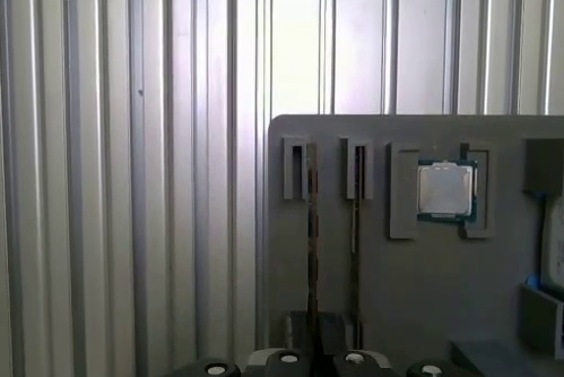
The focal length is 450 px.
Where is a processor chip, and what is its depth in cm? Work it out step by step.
Location: (445, 182)
Edges: (447, 161), (447, 220)
Apparent span = 220 − 161 = 59 px
Real span ≈ 3.6 cm
Distance = focal length × real span ÷ apparent span = 450 × 3.6 ÷ 59 = 27.5 cm
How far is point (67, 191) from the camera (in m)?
0.278
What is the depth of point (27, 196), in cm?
27.8
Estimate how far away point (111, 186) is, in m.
0.279
